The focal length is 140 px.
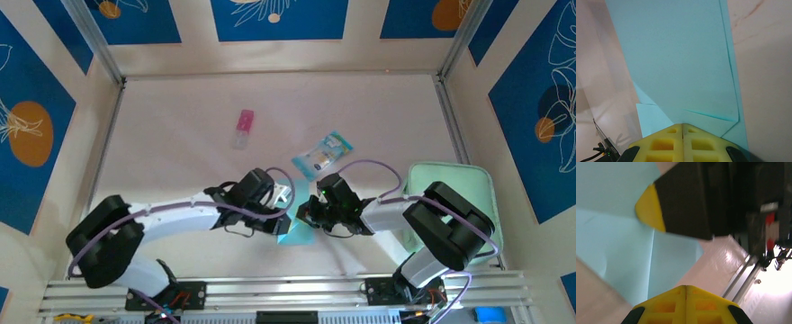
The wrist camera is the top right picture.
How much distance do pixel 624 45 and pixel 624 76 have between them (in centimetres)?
3.8

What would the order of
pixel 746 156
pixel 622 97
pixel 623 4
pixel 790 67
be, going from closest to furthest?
pixel 790 67
pixel 746 156
pixel 623 4
pixel 622 97

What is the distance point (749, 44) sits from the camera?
4.9 cm

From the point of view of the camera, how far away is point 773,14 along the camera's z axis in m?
0.04

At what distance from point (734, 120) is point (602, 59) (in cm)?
19.3

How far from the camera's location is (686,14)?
64 millimetres

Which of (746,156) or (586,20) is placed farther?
(586,20)

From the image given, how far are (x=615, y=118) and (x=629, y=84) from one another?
0.15 meters

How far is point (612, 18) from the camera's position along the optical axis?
0.12 m

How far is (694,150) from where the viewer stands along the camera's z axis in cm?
6.1

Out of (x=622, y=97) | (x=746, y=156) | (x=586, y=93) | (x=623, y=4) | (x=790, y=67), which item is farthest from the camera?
(x=586, y=93)

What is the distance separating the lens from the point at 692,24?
0.06 metres

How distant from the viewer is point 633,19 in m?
0.10

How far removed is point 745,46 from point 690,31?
2.7 centimetres

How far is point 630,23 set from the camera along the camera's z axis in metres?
0.10

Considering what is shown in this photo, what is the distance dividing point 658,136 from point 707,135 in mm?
26

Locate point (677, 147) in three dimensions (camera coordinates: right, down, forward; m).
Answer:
(-0.003, 0.030, 0.064)

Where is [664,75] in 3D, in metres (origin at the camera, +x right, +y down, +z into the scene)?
(-0.012, -0.004, 0.091)

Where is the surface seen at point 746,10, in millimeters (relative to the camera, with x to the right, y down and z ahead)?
(21, -23, 46)

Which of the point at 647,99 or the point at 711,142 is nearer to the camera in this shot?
the point at 711,142

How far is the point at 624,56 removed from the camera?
0.13 meters

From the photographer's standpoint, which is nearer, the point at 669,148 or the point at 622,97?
the point at 669,148

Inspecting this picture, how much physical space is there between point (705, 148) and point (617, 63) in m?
0.12
